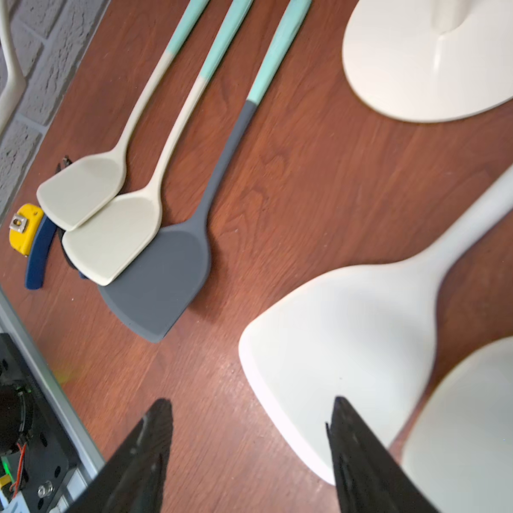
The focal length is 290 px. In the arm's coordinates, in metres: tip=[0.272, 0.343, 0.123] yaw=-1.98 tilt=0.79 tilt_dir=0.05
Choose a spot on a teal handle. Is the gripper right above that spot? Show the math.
Teal handle: at (227, 38)
Where the gripper would land: (308, 377)
Gap right in the picture ~ -0.074 m
Gap up in the picture ~ 0.278 m
Picture right, in the arm's axes = (cos(yaw), sin(yaw)) = (cos(-1.98), sin(-1.98)) = (-0.398, -0.917)
Picture up, in the arm's axes = (-sin(yaw), cos(yaw)) = (0.917, -0.398)
Move = gap right * picture right + gap up * picture up = -0.074 * (-0.398, -0.917) + 0.278 * (0.917, -0.398) = (0.284, -0.043) m
Target = tip + move = (0.272, 0.343) + (0.284, -0.043) = (0.556, 0.300) m
Length of the move = sqrt(0.284**2 + (-0.043)**2) = 0.287 m
Lined up (within 0.02 m)? 0.287 >= 0.02, so no
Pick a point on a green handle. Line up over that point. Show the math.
Green handle: at (270, 59)
Where the gripper would land: (308, 377)
Gap right in the picture ~ -0.029 m
Gap up in the picture ~ 0.235 m
Picture right, in the arm's axes = (cos(yaw), sin(yaw)) = (cos(-1.98), sin(-1.98)) = (-0.398, -0.917)
Picture up, in the arm's axes = (-sin(yaw), cos(yaw)) = (0.917, -0.398)
Move = gap right * picture right + gap up * picture up = -0.029 * (-0.398, -0.917) + 0.235 * (0.917, -0.398) = (0.227, -0.067) m
Target = tip + move = (0.272, 0.343) + (0.227, -0.067) = (0.499, 0.276) m
Length of the move = sqrt(0.227**2 + (-0.067)**2) = 0.237 m
Lined up before the move (within 0.02 m)? 0.237 >= 0.02, so no
